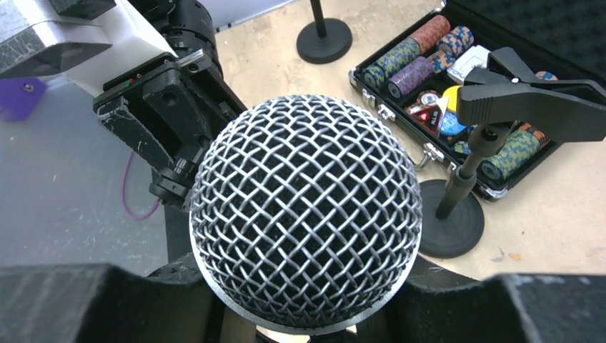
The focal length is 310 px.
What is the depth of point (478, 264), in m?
0.395
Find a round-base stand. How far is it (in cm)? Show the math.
Position in the image: (321, 50)
Endpoints: (297, 49), (351, 33)
Size in the image = sqrt((351 - 297)^2 + (49 - 33)^2) = 56 px
True size ≈ 10.6 cm
Distance = focal length * true size / size in the image = 310 * 10.6 / 56 = 58.7 cm
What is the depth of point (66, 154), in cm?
62.3
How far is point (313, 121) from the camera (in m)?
0.071
